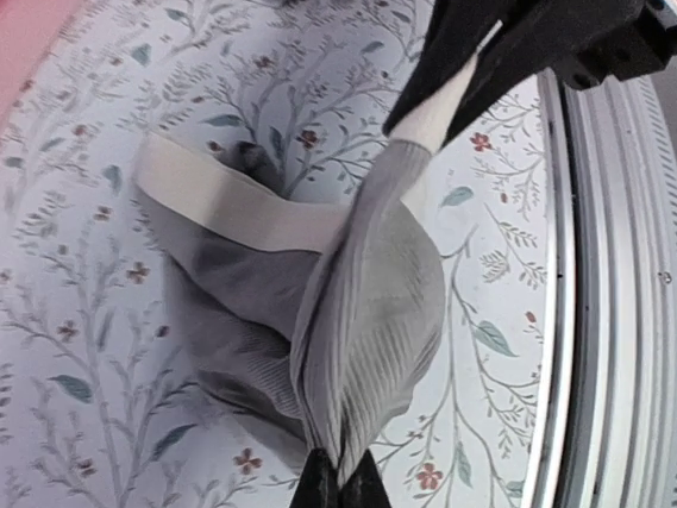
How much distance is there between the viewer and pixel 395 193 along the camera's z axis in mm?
95

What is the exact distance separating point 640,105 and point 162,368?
501 mm

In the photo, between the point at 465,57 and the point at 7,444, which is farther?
the point at 7,444

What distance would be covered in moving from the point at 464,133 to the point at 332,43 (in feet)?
0.450

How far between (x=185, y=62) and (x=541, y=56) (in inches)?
11.83

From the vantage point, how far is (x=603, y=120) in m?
0.318

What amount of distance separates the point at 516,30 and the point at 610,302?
9.75 inches

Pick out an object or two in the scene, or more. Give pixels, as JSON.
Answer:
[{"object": "grey briefs", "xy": [373, 301]}]

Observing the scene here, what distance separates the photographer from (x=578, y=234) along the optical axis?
276 mm

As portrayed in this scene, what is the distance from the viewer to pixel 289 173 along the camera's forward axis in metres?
0.268

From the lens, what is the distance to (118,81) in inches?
11.38

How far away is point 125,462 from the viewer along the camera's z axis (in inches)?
7.66

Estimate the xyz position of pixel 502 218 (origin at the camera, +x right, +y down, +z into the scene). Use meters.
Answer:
(0.115, -0.025, 0.269)

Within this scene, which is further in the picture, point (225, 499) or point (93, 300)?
point (93, 300)

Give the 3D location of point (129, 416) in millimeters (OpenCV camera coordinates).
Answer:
(-124, 96, 205)

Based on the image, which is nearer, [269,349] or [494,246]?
[269,349]

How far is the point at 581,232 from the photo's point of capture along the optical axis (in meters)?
0.276

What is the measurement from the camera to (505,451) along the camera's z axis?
0.702 ft
